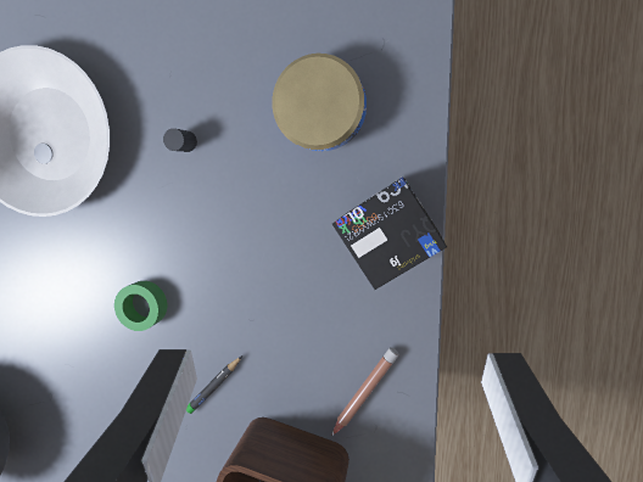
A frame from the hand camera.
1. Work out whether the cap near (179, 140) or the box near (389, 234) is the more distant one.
cap
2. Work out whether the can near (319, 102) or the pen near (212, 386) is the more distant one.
pen
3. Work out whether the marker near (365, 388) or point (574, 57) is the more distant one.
point (574, 57)
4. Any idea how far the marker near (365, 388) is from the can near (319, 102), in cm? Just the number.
28.5
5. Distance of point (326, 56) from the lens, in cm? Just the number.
39.5
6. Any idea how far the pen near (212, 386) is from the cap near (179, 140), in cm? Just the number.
26.2
